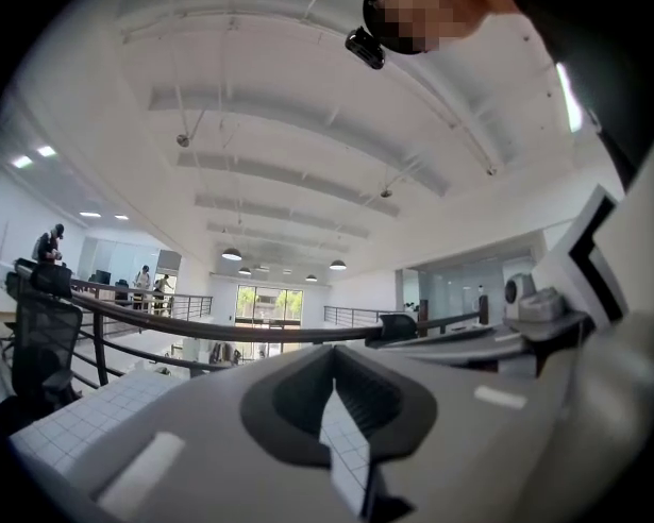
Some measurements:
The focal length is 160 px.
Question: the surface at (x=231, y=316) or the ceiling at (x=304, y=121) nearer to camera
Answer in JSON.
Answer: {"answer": "ceiling at (x=304, y=121)"}

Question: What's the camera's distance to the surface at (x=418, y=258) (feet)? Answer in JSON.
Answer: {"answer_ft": 12.7}

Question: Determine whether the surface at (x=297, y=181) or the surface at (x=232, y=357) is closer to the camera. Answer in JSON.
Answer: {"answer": "surface at (x=297, y=181)"}

